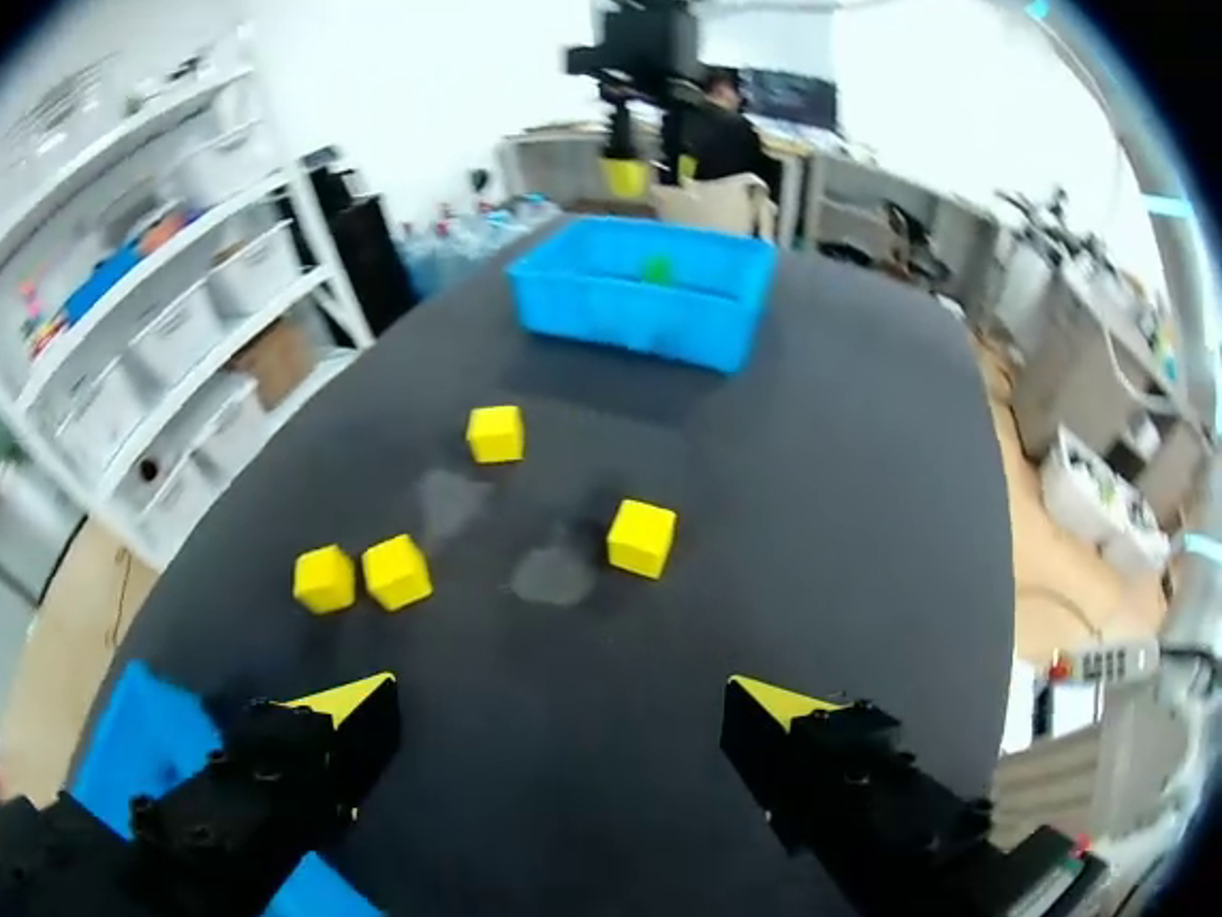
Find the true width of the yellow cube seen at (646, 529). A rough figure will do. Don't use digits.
three centimetres
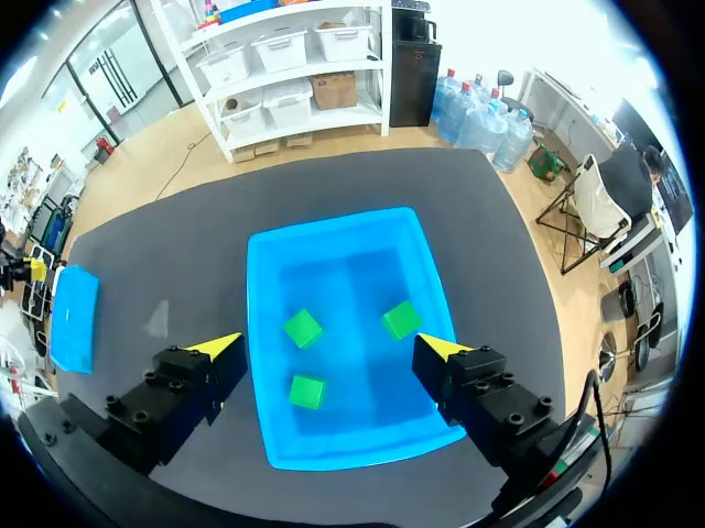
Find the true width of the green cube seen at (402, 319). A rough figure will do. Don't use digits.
three centimetres
